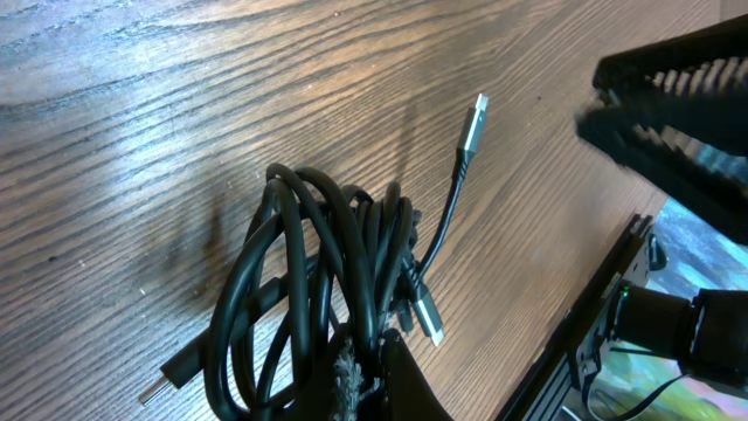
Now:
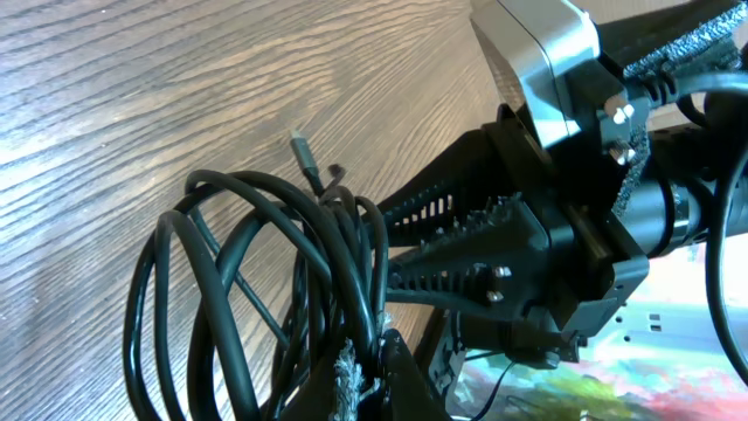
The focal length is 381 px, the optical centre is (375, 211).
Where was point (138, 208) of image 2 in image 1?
[354, 97]
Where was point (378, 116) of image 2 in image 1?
[591, 44]
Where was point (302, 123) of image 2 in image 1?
[518, 35]
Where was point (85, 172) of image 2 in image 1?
[316, 42]
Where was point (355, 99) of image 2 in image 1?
[575, 18]
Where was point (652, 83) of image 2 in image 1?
moved
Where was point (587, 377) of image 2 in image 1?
[704, 402]
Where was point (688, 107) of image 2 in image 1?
out of view
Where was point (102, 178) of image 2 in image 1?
[329, 53]
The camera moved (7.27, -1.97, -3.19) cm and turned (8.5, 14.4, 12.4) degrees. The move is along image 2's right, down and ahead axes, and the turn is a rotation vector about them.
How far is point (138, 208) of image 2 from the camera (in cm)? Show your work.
Match in image 1: (354, 97)
Lens distortion: small
Corrected for the turn = (354, 97) rotated by (-8.5, -14.4, -12.4) degrees = (238, 170)
Parallax in x = 238 - 138 = 100 px
Pixels from centre = 238 - 375 = -137 px
Depth = (focal length * move right - pixels from centre * move ahead) / parallax = (381 * 7.27 - (-137) * (-3.19)) / 100 = (2769.87 - 437.03) / 100 = 2332.84 / 100 = 23.3 cm
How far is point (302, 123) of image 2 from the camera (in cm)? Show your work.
Match in image 1: (518, 35)
Lens distortion: small
Corrected for the turn = (518, 35) rotated by (-8.5, -14.4, -12.4) degrees = (381, 92)
Parallax in x = 381 - 302 = 79 px
Pixels from centre = 381 - 375 = 6 px
Depth = (focal length * move right - pixels from centre * move ahead) / parallax = (381 * 7.27 - 6 * (-3.19)) / 79 = (2769.87 - (-19.14)) / 79 = 2789.01 / 79 = 35.3 cm
